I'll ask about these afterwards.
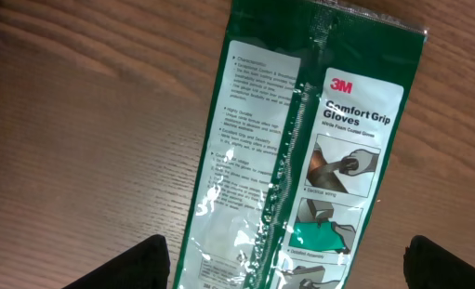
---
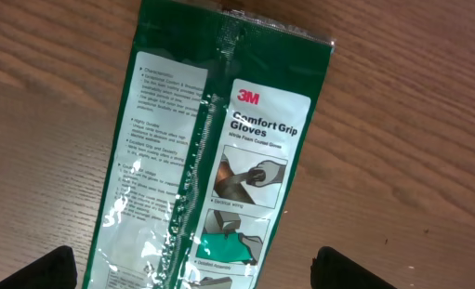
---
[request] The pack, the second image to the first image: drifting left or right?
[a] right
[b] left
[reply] a
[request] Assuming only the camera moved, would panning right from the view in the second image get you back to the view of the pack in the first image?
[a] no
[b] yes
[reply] a
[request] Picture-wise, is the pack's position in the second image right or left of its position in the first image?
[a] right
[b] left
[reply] b
